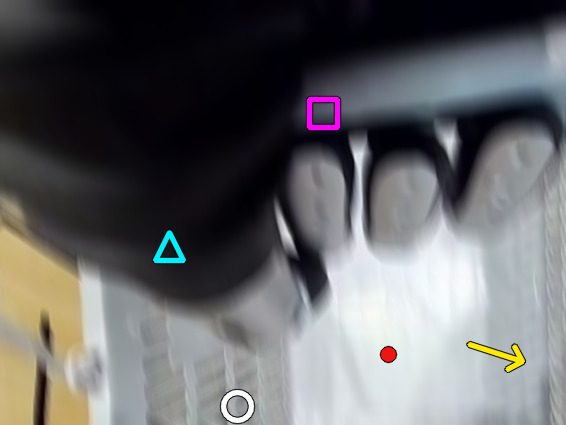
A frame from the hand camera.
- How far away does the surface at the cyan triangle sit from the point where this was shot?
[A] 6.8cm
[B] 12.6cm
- A
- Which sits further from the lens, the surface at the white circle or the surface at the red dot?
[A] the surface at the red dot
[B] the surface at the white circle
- A
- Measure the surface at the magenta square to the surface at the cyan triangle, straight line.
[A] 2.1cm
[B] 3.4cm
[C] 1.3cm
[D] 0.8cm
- B
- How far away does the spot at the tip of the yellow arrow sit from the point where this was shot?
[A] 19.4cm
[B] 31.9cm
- B
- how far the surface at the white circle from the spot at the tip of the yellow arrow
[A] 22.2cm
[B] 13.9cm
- A
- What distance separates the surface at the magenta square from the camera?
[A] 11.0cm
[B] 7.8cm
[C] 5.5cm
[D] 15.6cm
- B
